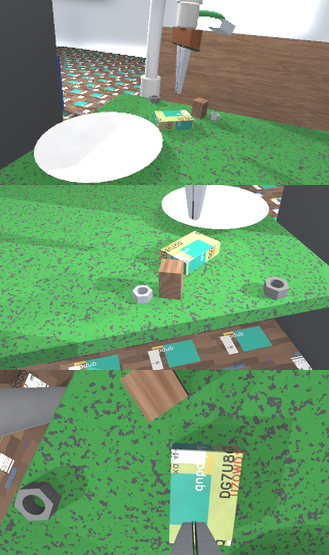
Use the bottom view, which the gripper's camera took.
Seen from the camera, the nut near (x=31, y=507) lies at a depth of 0.254m.
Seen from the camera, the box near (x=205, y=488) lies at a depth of 0.228m.
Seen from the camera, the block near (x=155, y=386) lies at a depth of 0.176m.
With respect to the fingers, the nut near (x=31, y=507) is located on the left.
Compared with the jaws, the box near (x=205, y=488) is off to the right.
